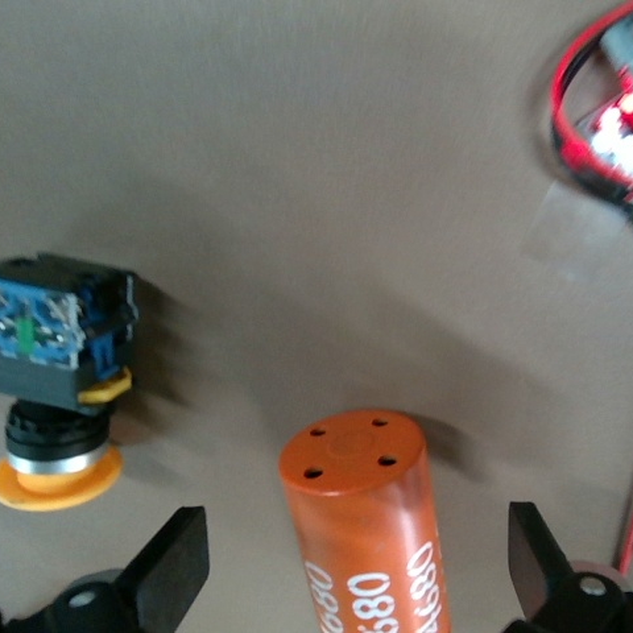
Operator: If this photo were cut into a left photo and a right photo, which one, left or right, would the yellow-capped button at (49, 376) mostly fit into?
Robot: left
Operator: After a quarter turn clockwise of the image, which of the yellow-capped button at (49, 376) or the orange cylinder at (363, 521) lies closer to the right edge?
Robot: the yellow-capped button
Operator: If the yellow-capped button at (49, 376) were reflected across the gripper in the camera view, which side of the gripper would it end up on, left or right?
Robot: right
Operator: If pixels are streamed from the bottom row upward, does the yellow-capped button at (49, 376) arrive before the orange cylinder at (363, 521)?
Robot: no
